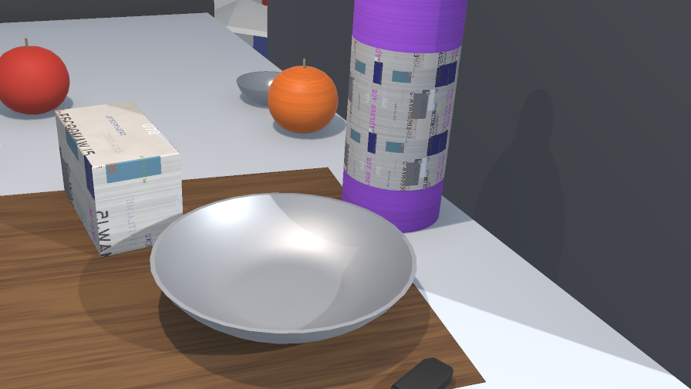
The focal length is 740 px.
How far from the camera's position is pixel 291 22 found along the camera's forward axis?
1.248m

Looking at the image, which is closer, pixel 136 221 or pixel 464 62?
pixel 136 221

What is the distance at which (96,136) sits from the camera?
0.576 metres

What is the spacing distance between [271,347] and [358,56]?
0.776 feet

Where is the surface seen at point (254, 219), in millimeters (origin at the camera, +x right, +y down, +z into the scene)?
(-72, 20, 580)

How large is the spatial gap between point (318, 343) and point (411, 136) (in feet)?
0.614

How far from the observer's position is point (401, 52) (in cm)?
55.3

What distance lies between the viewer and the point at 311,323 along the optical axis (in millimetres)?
497

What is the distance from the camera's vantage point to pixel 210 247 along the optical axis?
21.75 inches

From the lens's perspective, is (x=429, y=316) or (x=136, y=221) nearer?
(x=429, y=316)

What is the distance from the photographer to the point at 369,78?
573mm

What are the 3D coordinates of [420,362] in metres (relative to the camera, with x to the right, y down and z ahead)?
(0.047, 0.104, 0.459)

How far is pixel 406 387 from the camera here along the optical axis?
17.18 inches

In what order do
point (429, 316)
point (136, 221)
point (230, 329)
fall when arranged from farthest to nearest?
point (136, 221), point (429, 316), point (230, 329)

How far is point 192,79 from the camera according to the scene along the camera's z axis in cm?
94.8

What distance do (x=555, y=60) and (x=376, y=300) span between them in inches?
12.90

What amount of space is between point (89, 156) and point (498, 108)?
43.1cm

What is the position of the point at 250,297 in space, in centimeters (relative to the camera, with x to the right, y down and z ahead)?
(-6.7, 7.2, 51.9)

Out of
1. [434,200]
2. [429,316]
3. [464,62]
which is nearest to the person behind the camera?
[429,316]

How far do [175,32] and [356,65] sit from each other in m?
0.642

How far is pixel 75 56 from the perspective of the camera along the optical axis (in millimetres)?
1006

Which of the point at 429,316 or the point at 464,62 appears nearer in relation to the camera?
the point at 429,316

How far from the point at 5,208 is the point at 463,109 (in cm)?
48.7
